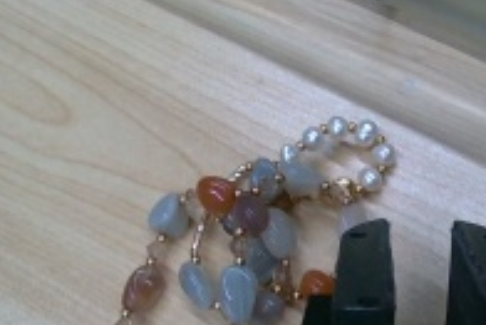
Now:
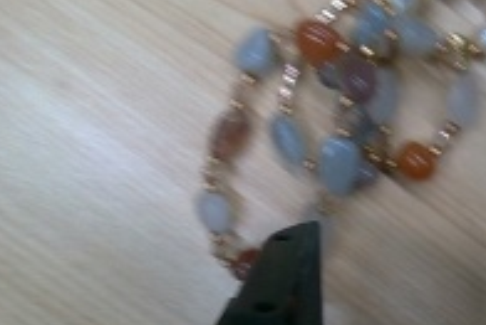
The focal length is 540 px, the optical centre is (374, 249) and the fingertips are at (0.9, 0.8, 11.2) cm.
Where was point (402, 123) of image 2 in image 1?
[303, 258]
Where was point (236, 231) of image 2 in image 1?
out of view
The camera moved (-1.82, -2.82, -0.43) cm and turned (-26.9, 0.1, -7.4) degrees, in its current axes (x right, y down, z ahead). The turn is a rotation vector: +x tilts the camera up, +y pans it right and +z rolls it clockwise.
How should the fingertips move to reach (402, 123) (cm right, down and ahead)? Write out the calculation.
Same point in image 1: (303, 258)
Lens distortion: small
Corrected for the turn = (303, 258) rotated by (26.9, -0.1, 7.4) degrees = (311, -24)
Shift in y = -24 - 123 = -147 px
Pixels from centre = -24 - 249 = -273 px
Depth = (focal length * move down - pixels from centre * move ahead) / shift = (540 * (-2.82) - (-273) * (-0.43)) / (-147) = (-1522.8 - 117.39) / (-147) = -1640.19 / (-147) = 11.2 cm
Right of the camera = (x - centre x) * depth / focal length = (402 - 374) * 11.2 / 540 = 0.6 cm
Down from the camera = (y - centre y) * depth / focal length = (123 - 249) * 11.2 / 540 = -2.6 cm
From the fingertips = (right, down, depth) - fingertips = (0.6, -2.6, 11.2) - (0.9, 0.8, 11.2) = (-0.3, -3.4, 0.0) cm
Between the fingers? no
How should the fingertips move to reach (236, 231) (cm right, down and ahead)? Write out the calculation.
Same point in image 1: out of view, so can't triangulate
Depth ≈ 11.8 cm
Right of the camera = (x - centre x) * depth / focal length = (236 - 374) * 11.8 / 540 = -3.0 cm
Down from the camera = (y - centre y) * depth / focal length = (231 - 249) * 11.8 / 540 = -0.4 cm
From the fingertips = (right, down, depth) - fingertips = (-3.0, -0.4, 11.8) - (0.9, 0.8, 11.2) = (-3.9, -1.2, 0.6) cm
Between the fingers? maybe
